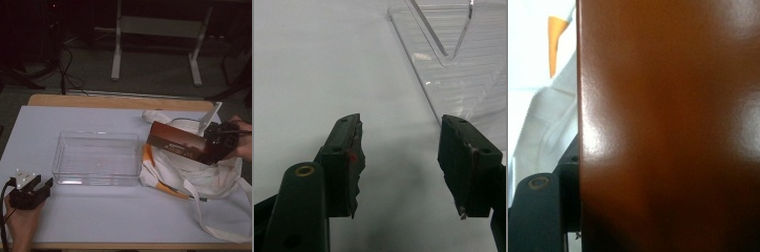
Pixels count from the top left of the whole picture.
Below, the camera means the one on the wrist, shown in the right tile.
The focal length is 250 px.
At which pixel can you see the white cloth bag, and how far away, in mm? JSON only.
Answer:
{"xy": [514, 140], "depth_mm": 150}

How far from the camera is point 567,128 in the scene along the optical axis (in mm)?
202

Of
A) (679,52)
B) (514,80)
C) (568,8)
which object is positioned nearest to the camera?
(679,52)

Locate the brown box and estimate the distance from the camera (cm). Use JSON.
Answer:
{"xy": [683, 123], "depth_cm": 6.8}

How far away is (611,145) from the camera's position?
0.070 metres

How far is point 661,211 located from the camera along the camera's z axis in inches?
2.80

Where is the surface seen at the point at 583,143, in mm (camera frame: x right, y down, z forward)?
(-14, 5, 70)

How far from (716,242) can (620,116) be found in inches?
1.83

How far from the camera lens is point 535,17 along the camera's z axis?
24.6 cm

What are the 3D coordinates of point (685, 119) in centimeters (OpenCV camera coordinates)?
(1.4, -0.2, 6.8)

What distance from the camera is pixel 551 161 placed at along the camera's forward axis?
0.675 feet

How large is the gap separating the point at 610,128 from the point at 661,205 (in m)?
0.027

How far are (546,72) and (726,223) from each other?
228mm

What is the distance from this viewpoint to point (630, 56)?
6.7 cm

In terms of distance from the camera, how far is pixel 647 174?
0.230 feet

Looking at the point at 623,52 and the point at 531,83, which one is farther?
the point at 531,83

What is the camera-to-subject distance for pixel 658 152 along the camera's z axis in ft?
0.228

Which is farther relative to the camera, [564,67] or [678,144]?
[564,67]

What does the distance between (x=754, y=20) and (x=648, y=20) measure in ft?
0.093
